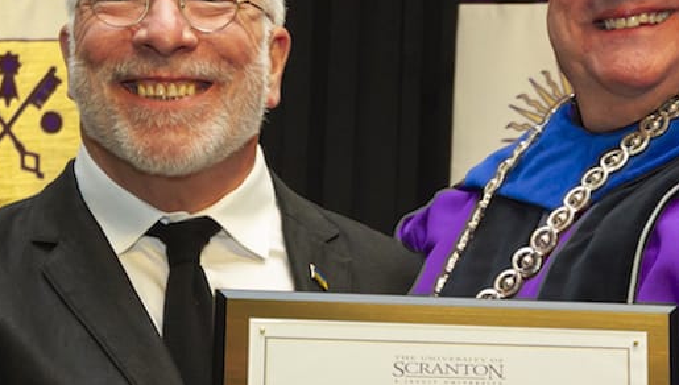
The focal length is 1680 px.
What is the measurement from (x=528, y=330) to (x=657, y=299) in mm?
214

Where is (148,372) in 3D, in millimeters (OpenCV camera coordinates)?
(-233, 221, 2095)

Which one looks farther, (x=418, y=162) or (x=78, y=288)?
(x=418, y=162)

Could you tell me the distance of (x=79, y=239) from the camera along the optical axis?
2.23 metres

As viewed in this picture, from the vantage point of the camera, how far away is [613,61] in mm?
2125

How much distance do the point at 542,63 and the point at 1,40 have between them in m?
1.63

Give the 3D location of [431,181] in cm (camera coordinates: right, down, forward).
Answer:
(30, -4, 542)

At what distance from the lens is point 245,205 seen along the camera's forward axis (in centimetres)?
237

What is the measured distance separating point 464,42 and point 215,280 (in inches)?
116

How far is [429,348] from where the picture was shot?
1752 mm

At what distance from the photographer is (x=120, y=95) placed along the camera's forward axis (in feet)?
7.54

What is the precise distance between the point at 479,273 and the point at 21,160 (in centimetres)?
310

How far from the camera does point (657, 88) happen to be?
7.03ft

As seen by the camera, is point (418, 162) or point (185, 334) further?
point (418, 162)

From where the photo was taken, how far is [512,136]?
4969mm

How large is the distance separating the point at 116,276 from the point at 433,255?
18.3 inches

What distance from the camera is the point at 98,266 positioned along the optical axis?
2.20 meters

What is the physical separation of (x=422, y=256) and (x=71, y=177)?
1.75ft

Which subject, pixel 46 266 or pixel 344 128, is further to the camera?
pixel 344 128

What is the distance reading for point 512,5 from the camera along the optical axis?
16.6 ft

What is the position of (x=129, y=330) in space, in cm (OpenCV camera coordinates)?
(-26, 17, 213)
